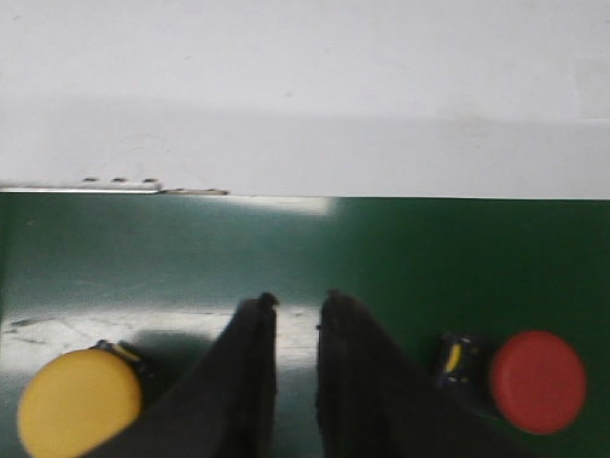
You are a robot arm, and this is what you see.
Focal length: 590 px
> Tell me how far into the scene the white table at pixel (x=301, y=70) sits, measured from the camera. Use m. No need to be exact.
0.39m
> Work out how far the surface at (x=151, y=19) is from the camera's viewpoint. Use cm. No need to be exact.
37cm
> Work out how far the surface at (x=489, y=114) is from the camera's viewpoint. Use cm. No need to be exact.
41cm
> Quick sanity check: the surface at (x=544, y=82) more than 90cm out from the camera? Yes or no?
No
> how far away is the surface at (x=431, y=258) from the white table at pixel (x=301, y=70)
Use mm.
160mm
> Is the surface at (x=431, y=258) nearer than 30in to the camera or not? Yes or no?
Yes
